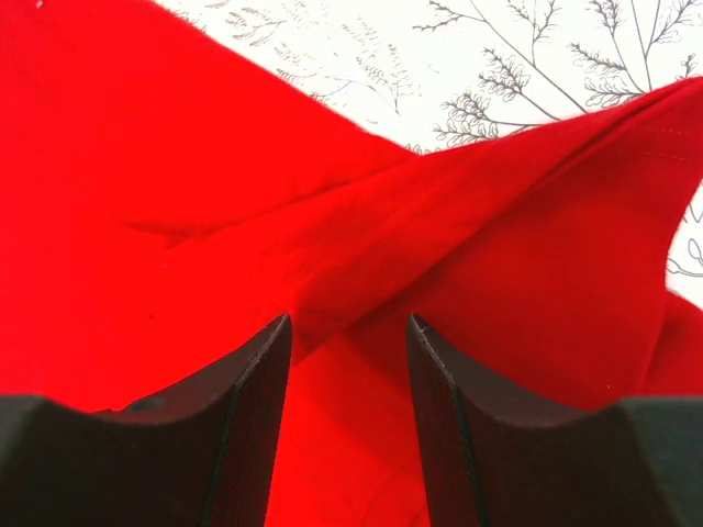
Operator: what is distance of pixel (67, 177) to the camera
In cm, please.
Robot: The depth is 22.4cm.
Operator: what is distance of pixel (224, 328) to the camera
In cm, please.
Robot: The depth is 20.0cm.
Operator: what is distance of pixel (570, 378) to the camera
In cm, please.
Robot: The depth is 13.8cm.
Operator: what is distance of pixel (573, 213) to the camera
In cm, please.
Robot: The depth is 13.2cm.
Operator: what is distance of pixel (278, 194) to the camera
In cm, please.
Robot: The depth is 17.2cm.
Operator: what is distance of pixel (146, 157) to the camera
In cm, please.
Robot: The depth is 19.5cm.
